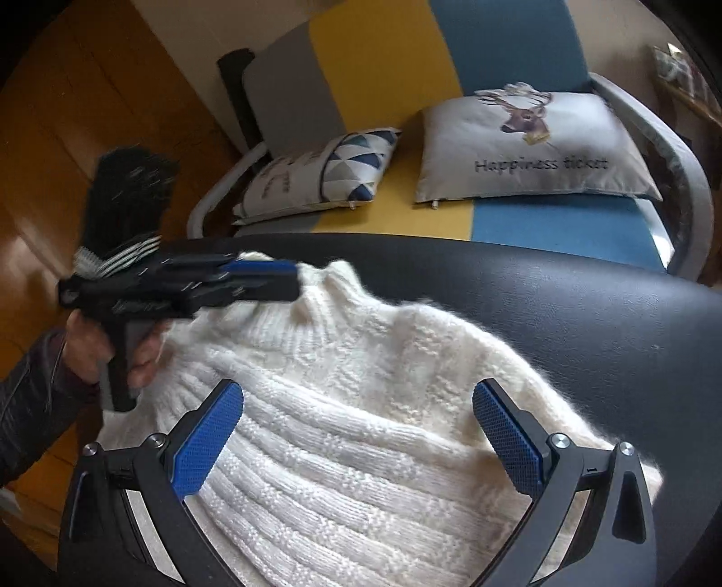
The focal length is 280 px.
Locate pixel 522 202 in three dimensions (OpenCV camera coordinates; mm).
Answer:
(313, -189, 433)

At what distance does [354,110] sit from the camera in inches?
27.43

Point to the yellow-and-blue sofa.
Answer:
(384,59)

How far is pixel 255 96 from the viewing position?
77.8 cm

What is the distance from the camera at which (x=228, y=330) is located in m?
0.226

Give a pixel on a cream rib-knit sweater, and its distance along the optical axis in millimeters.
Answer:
(343, 407), 140 millimeters

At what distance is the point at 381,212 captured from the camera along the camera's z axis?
58.9 cm

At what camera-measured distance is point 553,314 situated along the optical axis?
134mm

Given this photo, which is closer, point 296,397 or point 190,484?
point 190,484

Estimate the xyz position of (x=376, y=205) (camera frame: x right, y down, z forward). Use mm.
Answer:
(45, -223, 611)

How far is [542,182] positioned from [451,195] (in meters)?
0.188

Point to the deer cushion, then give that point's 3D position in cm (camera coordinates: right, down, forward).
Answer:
(533, 145), at (32.6, -29.1, 37.6)

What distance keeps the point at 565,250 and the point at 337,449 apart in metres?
0.427

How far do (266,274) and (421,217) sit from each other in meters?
0.432

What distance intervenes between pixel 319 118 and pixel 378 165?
349 millimetres

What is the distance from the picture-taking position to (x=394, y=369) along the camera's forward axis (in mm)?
141

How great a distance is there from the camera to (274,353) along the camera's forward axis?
188 millimetres

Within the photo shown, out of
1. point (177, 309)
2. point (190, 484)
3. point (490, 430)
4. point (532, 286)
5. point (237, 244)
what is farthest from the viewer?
point (237, 244)

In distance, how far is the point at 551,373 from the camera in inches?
4.61

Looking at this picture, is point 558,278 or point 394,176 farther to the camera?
point 394,176
